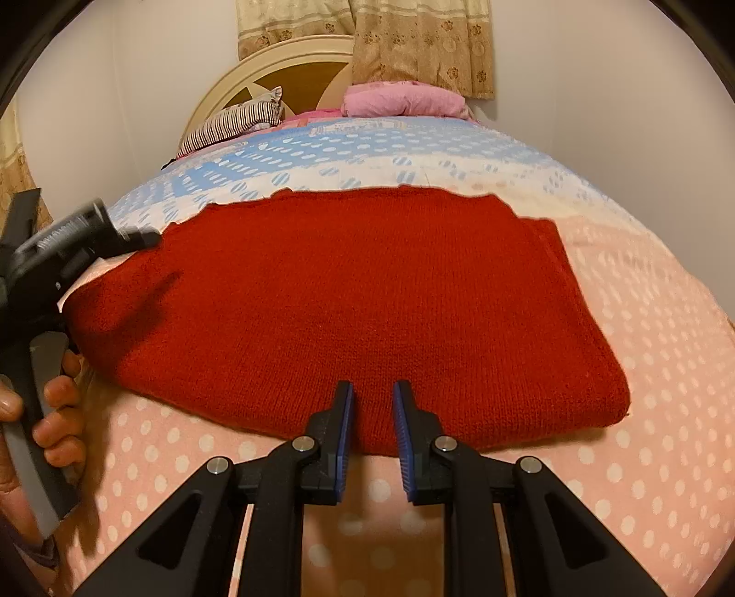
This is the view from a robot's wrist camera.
[request] Could you estimate how far the pink pillow at pixel (404, 99) is from the camera?
[reply] 95.8 cm
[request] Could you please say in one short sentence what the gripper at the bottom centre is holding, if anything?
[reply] The gripper at the bottom centre is open and does not appear to be holding anything.
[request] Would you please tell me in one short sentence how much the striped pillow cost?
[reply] I'm sorry, but I can't tell the striped pillow's price from the photo.
[request] Depth ordering question: pixel (338, 175) in front of the striped pillow at pixel (230, 122) relative to the camera?
[reply] yes
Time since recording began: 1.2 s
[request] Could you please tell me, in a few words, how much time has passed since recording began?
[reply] 1.2 s
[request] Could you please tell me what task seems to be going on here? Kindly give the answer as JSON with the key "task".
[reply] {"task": "folding or arranging a piece of fabric on a bed"}
[request] From this vantage point, how far off is the red sweater at pixel (359, 303)?
[reply] 16.0 cm
[request] What is the direct line distance between the red sweater at pixel (359, 303) and pixel (348, 323)?
[reply] 1.5 cm
